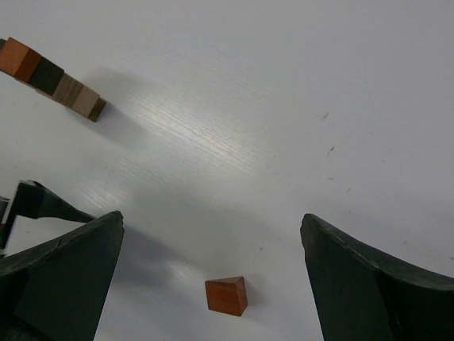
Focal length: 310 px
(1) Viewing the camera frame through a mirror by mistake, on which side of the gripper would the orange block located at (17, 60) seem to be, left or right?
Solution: Right
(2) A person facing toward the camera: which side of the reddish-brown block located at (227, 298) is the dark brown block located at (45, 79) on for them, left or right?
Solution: Right
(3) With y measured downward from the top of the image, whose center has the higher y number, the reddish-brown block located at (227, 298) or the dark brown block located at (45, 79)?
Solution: The reddish-brown block
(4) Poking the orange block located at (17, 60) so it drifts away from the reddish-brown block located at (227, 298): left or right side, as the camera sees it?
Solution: Right
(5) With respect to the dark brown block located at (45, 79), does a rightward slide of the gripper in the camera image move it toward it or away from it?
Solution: Away from it
